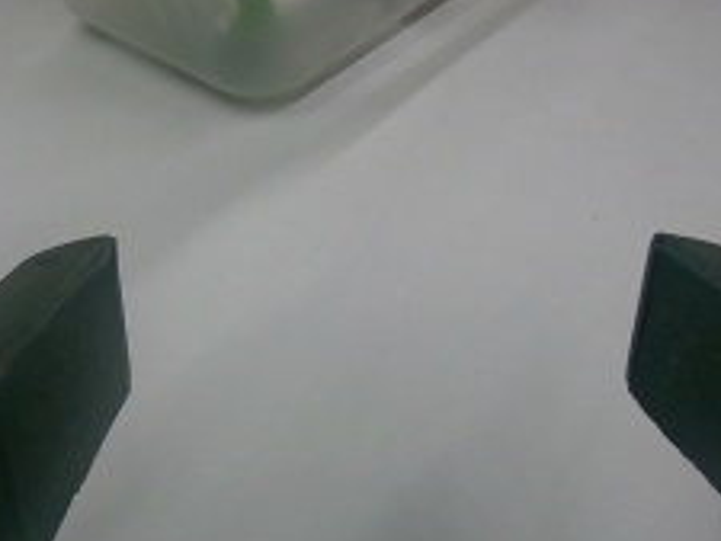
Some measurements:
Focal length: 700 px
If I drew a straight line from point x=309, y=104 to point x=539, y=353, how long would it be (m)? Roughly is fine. My estimate is 0.13 meters.
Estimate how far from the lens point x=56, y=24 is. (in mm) I'd estimate 304 millimeters.
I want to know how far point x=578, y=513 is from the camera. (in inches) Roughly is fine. It's about 5 inches away.
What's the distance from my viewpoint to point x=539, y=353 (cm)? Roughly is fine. Roughly 17 centimeters from the viewpoint.
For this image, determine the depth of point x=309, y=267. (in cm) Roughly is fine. That's 19 centimeters.
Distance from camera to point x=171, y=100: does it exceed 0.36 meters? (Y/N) N
